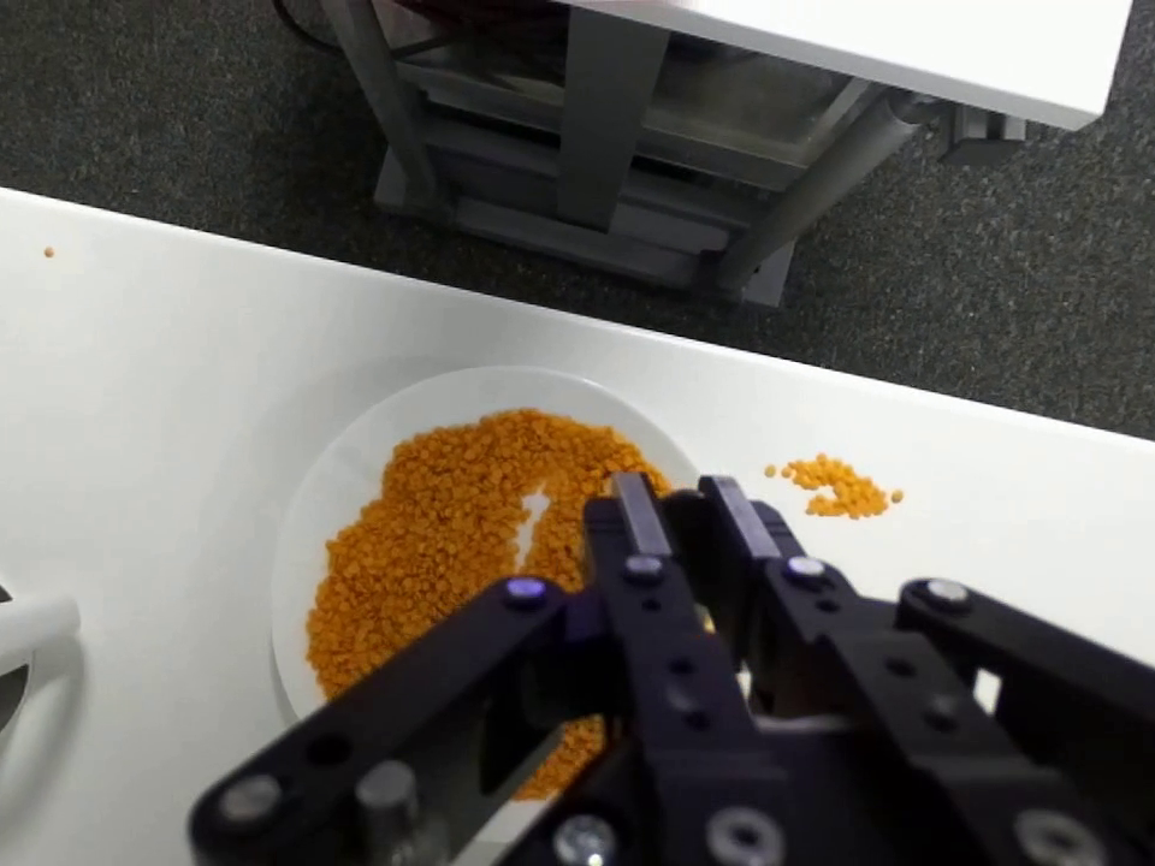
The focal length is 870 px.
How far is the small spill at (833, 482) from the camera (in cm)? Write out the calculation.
True size ≈ 2.4 cm
Endpoints: (818, 514), (844, 462)
Size in pixels = sqrt((844 - 818)^2 + (514 - 462)^2) = 58 px
Distance from the camera = focal length * true size / size in pixels = 870 * 2.4 / 58 = 36.0 cm
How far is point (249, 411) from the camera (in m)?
0.364
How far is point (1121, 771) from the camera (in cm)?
10.3
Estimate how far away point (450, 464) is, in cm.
34.7
